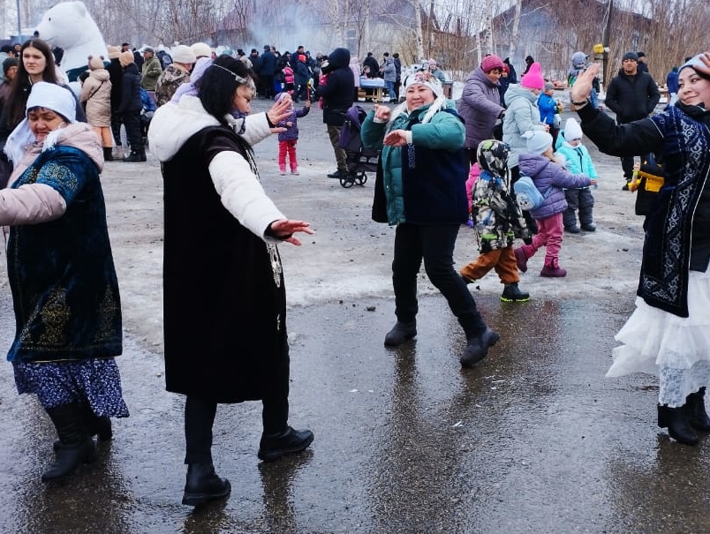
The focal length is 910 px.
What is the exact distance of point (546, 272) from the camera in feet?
26.8

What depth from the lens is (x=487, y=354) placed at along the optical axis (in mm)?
6048

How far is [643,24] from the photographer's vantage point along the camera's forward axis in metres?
32.6

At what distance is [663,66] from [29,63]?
85.9 ft

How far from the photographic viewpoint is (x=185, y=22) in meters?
46.4

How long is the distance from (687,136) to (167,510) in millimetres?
2968

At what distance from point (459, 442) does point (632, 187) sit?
105 inches

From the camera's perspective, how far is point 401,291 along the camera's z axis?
6.19 m

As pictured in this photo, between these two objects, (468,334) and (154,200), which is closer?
(468,334)

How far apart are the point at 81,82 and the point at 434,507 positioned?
11.6 metres

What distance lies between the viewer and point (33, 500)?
409cm

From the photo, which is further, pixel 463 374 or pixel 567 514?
pixel 463 374

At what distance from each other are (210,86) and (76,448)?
1.82 metres

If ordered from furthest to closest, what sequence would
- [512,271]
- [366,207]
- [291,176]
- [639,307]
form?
[291,176]
[366,207]
[512,271]
[639,307]

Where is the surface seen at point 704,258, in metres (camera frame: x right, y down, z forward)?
(1.70, -0.04, 4.41)

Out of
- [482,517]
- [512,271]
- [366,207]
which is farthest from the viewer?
[366,207]

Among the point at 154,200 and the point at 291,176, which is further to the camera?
the point at 291,176

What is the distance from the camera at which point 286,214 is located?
1103 centimetres

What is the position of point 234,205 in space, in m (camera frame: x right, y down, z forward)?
(-0.47, -0.24, 3.54)

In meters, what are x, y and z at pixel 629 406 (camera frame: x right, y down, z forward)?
(1.56, 0.79, 5.18)

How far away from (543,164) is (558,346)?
2119mm

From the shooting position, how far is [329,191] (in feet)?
42.2

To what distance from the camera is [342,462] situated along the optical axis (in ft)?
14.6
